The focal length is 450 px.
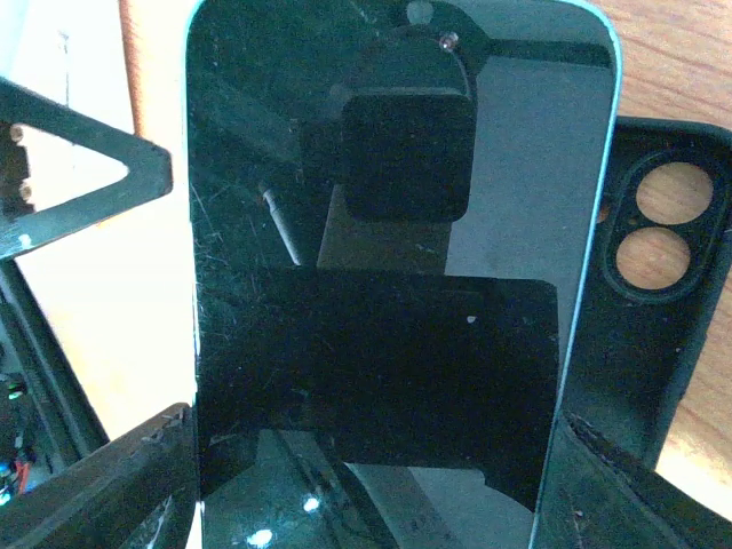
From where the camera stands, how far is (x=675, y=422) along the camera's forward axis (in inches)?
4.53

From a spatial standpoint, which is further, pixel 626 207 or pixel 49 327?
pixel 49 327

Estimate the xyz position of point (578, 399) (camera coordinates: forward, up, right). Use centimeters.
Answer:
(12.5, -3.6, 6.0)

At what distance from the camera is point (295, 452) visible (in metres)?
0.09

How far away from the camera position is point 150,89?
25.8 centimetres

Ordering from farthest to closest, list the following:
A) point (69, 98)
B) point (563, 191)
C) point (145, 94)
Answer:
1. point (69, 98)
2. point (145, 94)
3. point (563, 191)

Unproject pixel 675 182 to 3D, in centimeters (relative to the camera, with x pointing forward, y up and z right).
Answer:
(11.7, 2.4, 8.2)

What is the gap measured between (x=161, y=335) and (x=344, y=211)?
20.2cm

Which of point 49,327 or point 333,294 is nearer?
point 333,294

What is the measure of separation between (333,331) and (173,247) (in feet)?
0.61

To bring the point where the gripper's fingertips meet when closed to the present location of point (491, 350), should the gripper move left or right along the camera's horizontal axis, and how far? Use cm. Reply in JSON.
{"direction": "right", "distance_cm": 2.1}

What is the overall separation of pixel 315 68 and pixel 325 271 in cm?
3.4

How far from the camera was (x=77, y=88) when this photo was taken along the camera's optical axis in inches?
11.80

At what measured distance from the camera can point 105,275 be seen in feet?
0.92

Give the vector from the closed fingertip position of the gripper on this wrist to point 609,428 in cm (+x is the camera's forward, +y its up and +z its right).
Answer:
(2.5, -1.0, 6.5)

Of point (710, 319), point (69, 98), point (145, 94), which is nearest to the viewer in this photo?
point (710, 319)

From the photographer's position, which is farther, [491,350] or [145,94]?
[145,94]

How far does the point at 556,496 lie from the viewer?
86 mm

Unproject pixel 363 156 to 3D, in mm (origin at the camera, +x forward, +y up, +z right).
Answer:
(77, 20, 0)

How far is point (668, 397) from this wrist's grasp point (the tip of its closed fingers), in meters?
0.08

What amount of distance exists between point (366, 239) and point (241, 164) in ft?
0.08

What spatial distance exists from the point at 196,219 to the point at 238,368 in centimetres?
2.8

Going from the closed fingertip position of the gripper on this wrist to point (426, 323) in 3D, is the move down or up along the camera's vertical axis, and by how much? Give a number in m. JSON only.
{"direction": "up", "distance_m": 0.023}

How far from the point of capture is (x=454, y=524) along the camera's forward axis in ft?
0.29

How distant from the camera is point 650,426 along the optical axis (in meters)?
0.12

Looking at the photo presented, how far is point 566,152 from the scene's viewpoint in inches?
2.92

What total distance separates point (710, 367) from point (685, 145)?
56 mm
